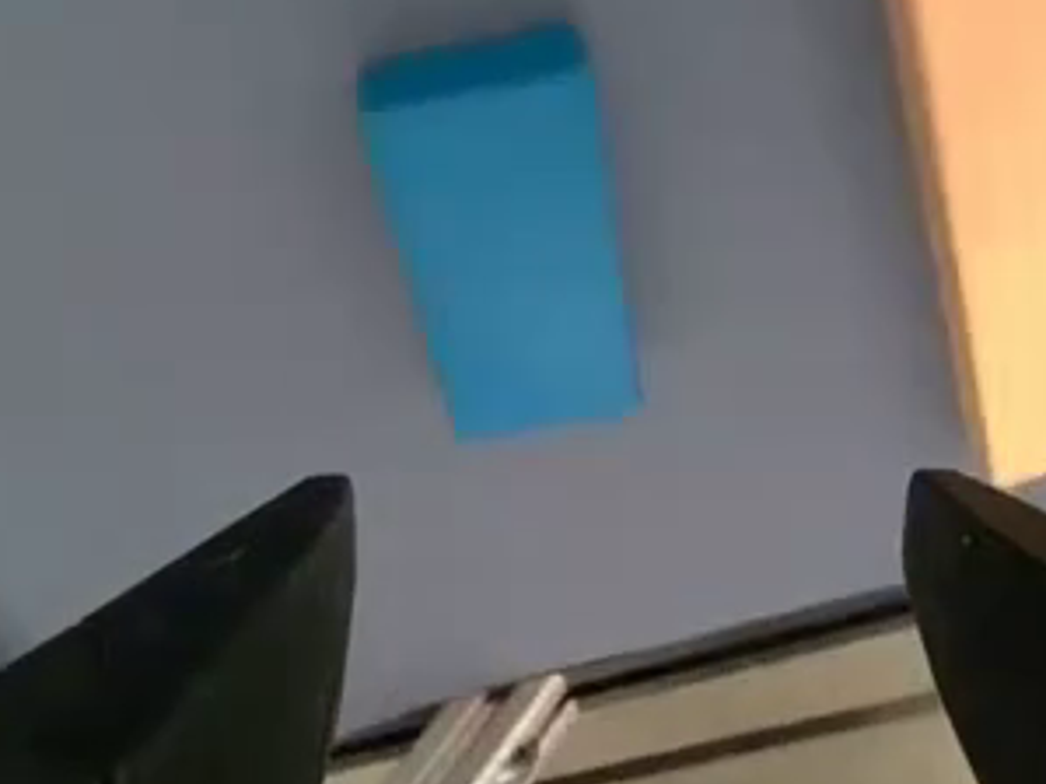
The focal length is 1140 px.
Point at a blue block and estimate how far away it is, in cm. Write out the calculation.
Pixel: (505, 229)
Opposite edges: (401, 248), (612, 215)
Size in the image = √((612 - 401)² + (248 - 215)²) = 214 px
Real size ≈ 2.7 cm
Depth = focal length × real size / size in the image = 1140 × 2.7 / 214 = 14.4 cm
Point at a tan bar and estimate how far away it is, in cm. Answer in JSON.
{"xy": [1033, 92], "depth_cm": 14.0}
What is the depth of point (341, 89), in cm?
14.1
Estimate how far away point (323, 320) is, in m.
0.166
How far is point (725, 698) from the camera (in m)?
0.257
